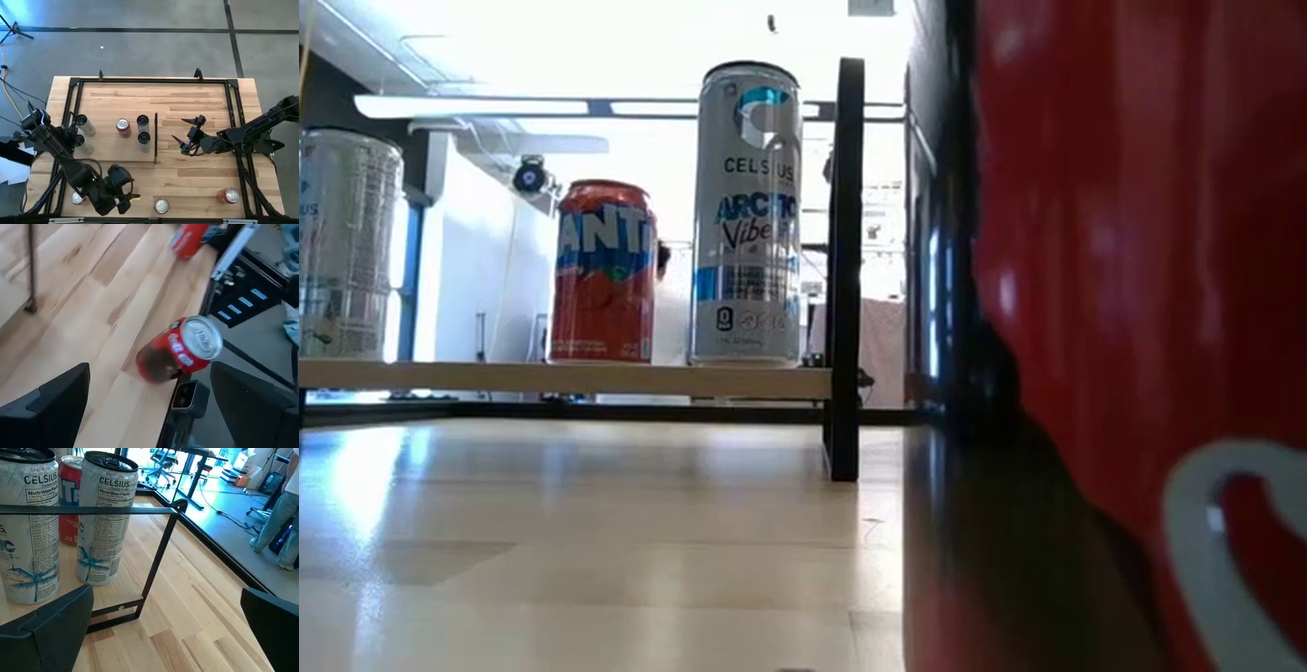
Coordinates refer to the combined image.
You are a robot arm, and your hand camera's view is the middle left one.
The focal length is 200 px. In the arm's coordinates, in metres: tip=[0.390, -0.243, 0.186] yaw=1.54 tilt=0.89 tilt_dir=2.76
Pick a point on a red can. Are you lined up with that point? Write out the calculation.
Red can: pixel (181, 351)
Where the gripper would land if lowered vertically: (83, 412)
Gap right in the picture ≈ 0.080 m
Gap up in the picture ≈ 0.056 m
Picture right, in the arm's axes = (cos(yaw), sin(yaw)) = (cos(1.54), sin(1.54)) = (0.031, 1.000)
Picture up, in the arm's axes = (-sin(yaw), cos(yaw)) = (-1.000, 0.031)
Move = gap right · picture right + gap up · picture up = 0.080 · (0.031, 1.000) + 0.056 · (-1.000, 0.031) = (-0.054, 0.082) m
New position = tip + move = (0.390, -0.243) + (-0.054, 0.082) = (0.336, -0.161) m
Distance to move = √((-0.054)² + 0.082²) = 0.098 m
Lined up (within 0.02 m)? 0.098 ≥ 0.02, so no
